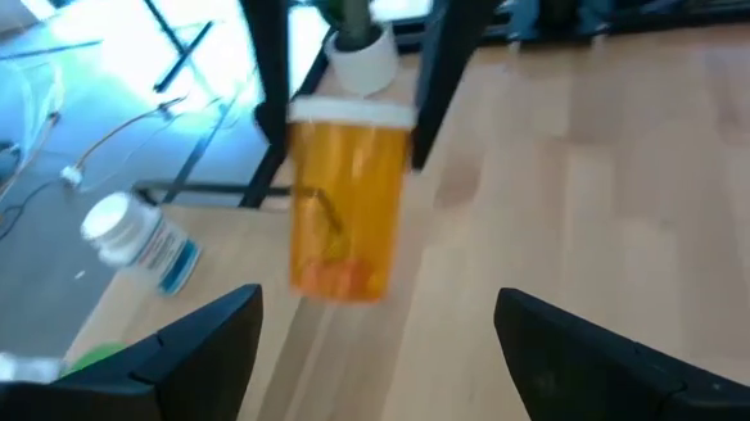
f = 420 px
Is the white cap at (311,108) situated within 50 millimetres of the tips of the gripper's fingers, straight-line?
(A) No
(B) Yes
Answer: A
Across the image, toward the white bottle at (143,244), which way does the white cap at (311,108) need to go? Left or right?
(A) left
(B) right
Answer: A
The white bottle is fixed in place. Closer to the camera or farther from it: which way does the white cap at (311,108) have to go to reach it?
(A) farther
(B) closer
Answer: A
